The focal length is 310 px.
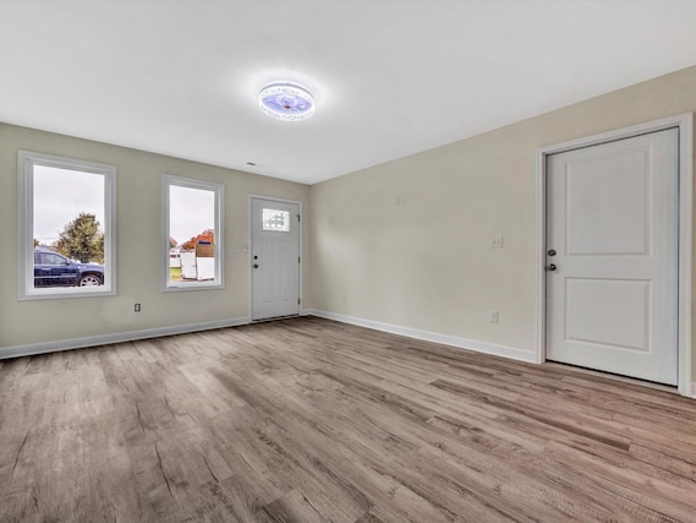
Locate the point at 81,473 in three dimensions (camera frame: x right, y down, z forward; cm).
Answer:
(-128, 102, 151)

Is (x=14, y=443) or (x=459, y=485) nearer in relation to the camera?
(x=459, y=485)

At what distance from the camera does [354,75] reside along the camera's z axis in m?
2.42

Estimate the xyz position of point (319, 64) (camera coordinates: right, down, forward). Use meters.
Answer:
(-0.20, -1.44, 2.29)

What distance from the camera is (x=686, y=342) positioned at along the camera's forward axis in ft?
7.53

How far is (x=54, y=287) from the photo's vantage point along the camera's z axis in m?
3.62

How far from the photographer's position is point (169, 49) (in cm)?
213

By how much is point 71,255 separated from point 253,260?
2275mm

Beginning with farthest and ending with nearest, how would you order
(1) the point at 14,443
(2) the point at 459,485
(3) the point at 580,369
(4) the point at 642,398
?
(3) the point at 580,369 → (4) the point at 642,398 → (1) the point at 14,443 → (2) the point at 459,485

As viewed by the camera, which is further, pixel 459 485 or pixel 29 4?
pixel 29 4

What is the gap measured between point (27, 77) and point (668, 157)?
5055 mm

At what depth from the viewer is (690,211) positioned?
7.49 ft

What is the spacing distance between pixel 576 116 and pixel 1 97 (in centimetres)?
513

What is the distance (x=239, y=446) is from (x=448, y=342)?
274 cm

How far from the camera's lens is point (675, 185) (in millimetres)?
2401

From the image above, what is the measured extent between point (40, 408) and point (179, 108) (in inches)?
104

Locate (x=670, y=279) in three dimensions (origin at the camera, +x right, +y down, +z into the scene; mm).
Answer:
(2513, 142, 2432)

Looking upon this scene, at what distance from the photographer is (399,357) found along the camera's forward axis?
3.34 metres

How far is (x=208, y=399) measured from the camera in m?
2.31

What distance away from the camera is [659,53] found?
7.09 feet

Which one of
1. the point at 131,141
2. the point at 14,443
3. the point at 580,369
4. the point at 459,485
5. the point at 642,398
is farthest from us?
the point at 131,141

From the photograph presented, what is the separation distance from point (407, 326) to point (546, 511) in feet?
9.81

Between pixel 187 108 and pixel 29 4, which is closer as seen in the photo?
pixel 29 4
